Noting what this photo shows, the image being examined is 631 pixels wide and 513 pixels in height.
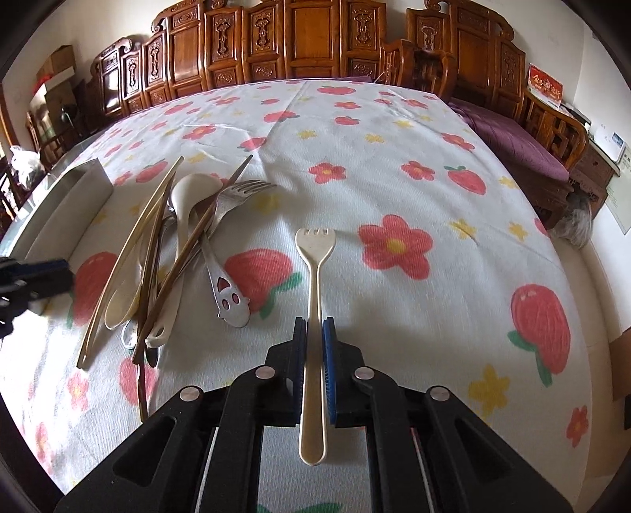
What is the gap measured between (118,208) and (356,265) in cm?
26.7

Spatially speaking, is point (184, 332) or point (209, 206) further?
point (209, 206)

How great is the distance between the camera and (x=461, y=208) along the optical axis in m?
0.185

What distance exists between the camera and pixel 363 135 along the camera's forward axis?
0.261 meters

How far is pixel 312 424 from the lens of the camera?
0.084m

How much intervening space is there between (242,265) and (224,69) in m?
1.318

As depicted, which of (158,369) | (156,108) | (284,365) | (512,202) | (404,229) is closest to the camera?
(284,365)

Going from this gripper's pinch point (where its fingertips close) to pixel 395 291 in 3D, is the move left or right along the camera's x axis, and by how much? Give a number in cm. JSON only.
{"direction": "right", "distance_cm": 4.8}

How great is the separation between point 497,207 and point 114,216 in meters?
0.407

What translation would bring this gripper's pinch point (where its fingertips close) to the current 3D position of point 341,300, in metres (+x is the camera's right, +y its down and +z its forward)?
(0.015, -0.017, 0.010)

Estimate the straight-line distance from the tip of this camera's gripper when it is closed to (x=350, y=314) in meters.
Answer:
0.022

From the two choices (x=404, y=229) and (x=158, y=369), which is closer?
(x=158, y=369)

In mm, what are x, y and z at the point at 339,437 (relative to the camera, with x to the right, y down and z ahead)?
(12, 83, 96)

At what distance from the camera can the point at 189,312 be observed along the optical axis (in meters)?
0.136

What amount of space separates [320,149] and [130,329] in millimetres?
241

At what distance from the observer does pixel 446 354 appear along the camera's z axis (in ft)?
0.383

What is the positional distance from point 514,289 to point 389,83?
33.64 inches

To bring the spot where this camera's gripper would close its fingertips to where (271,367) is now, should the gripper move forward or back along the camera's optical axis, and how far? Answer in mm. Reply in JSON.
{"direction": "back", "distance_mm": 48}

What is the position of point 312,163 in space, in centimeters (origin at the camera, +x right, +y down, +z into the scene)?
(-0.1, -10.1, 22.3)

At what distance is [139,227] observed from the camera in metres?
0.166

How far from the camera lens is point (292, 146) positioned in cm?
24.6

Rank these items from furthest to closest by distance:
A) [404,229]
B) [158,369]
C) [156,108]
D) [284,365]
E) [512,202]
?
[156,108] > [512,202] > [404,229] > [158,369] > [284,365]

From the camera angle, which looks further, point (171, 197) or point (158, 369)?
point (171, 197)

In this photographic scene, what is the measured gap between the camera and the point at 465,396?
0.101 metres

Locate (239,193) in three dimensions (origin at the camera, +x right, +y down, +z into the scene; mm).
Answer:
(-58, -57, 178)

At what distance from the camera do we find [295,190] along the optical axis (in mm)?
198

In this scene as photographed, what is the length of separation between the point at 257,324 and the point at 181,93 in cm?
150.6
